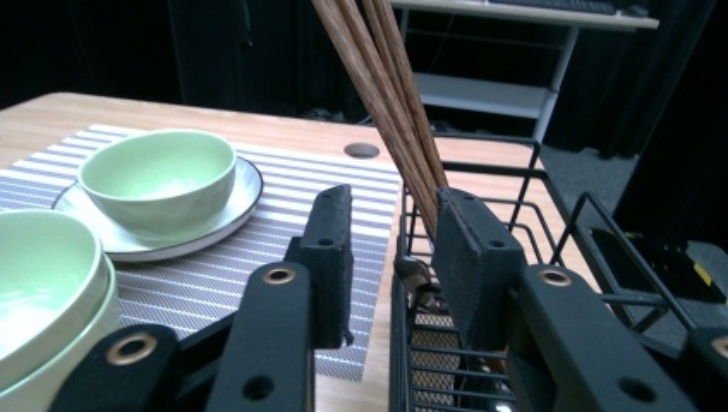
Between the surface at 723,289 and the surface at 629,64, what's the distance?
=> The distance is about 3.8 ft.
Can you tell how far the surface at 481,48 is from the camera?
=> I'd estimate 6.2 ft.
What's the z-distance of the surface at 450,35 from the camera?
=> 6.2 ft or so.
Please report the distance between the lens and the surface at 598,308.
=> Close to 0.2 ft.
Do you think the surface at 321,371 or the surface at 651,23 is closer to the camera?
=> The surface at 321,371, I think.
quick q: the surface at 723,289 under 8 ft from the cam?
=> yes
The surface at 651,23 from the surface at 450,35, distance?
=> Best guess: 2.9 ft.
